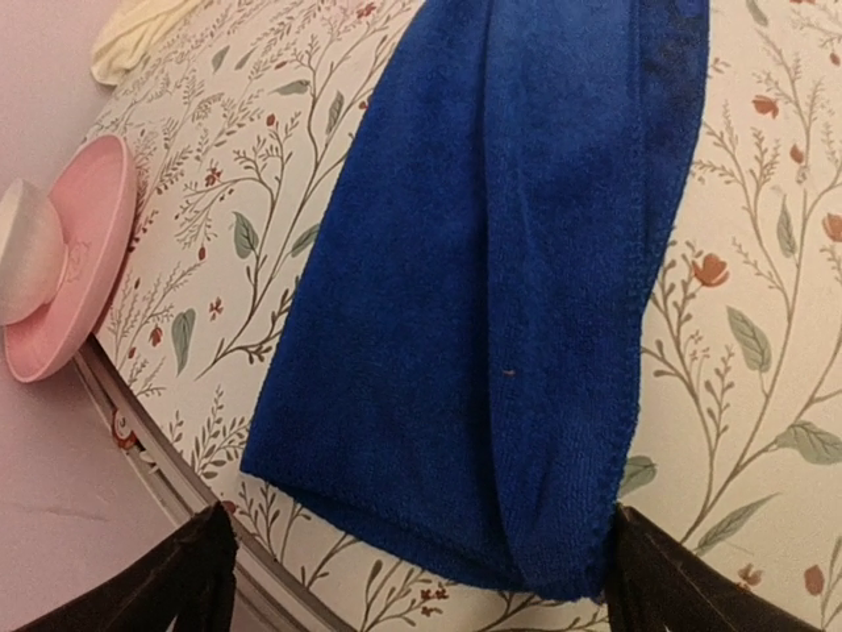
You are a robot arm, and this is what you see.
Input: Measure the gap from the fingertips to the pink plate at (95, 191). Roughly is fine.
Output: 36 centimetres
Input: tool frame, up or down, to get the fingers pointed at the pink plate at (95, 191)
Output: up
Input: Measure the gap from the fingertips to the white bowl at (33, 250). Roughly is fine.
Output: 32 centimetres
